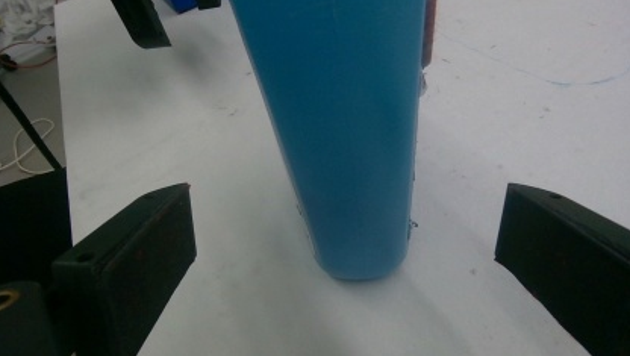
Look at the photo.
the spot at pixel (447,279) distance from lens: 8 in
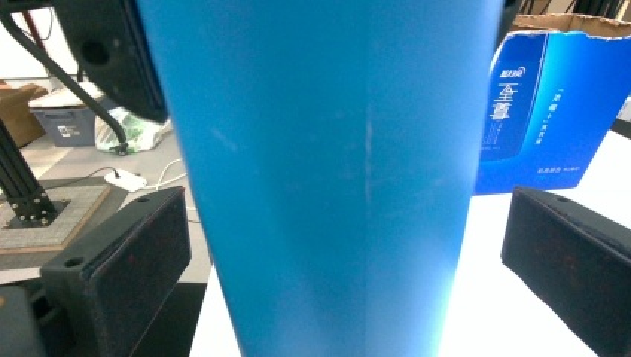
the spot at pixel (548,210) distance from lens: 3 in
